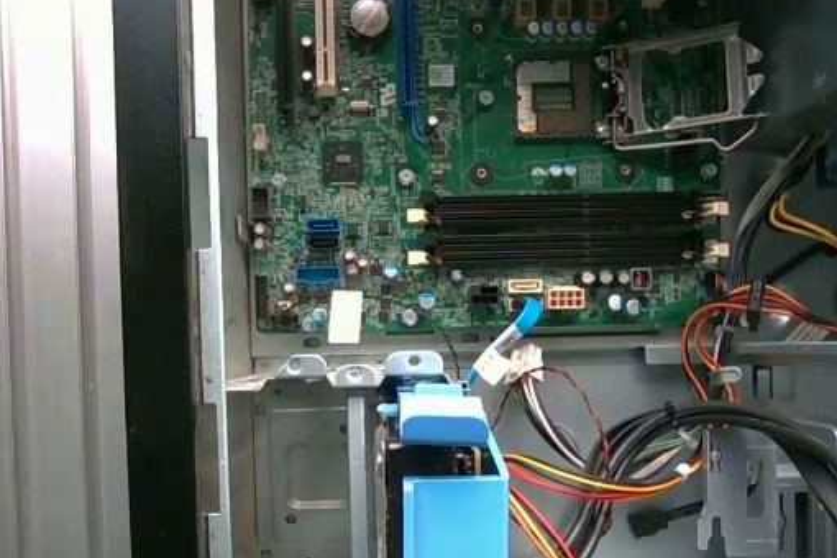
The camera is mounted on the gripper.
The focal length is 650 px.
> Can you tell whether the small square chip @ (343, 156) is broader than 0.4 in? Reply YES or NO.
YES
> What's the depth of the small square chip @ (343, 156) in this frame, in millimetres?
about 337 mm
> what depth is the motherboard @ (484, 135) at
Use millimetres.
about 338 mm
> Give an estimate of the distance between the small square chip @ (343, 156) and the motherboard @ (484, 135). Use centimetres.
about 7.4 cm
